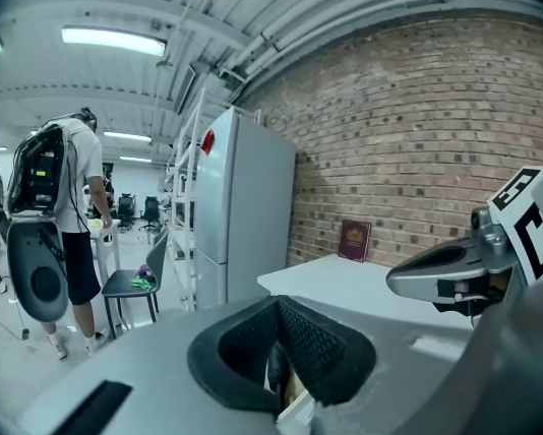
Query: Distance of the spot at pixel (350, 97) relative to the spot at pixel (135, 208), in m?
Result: Roughly 5.604 meters in a straight line.
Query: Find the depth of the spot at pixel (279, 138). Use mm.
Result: Looks like 971 millimeters.
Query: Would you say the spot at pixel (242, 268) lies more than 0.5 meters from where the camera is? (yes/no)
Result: yes
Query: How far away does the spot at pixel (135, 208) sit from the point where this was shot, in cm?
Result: It's roughly 386.7 centimeters from the lens.
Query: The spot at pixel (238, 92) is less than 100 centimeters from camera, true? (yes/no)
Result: no
